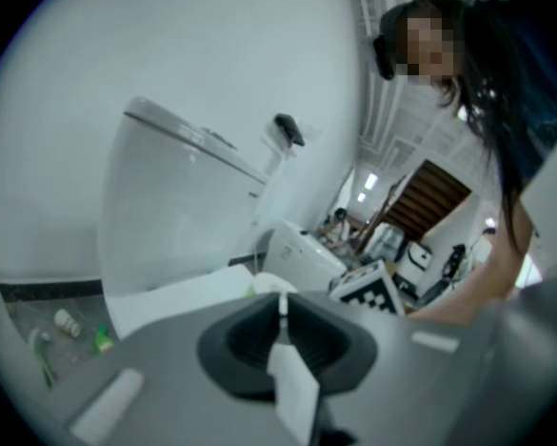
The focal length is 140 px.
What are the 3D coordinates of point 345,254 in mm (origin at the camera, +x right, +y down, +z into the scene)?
(1194, 578, 2398)

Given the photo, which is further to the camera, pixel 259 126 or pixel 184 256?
pixel 259 126

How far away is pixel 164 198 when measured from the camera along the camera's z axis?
0.20m

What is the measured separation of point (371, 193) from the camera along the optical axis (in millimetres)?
4247

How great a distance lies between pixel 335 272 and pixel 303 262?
25.8 centimetres

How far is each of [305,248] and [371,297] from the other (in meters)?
0.94

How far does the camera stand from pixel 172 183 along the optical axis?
0.640 feet

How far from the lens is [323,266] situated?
3.337 ft

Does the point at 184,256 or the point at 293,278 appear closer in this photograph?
the point at 184,256

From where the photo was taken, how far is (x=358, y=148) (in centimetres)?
278.7

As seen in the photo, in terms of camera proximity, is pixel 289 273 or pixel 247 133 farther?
pixel 289 273

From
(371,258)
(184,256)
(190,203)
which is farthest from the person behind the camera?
(371,258)

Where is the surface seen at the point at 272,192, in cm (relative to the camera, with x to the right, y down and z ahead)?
(-4.5, -23.4, 110.1)

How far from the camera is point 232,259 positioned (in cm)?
112.4

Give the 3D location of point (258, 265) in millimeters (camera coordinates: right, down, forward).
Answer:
(-200, 423, 1393)

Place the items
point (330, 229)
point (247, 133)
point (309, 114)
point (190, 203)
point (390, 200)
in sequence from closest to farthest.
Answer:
point (190, 203), point (247, 133), point (309, 114), point (330, 229), point (390, 200)

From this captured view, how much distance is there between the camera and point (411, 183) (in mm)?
2387

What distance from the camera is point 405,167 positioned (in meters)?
2.45

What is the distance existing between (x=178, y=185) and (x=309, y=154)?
4.214 ft

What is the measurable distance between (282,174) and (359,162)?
343.8 centimetres

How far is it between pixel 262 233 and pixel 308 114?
3.463 feet

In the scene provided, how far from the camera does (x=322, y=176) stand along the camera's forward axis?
72.68 inches

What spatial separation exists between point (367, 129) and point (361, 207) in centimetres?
314.0
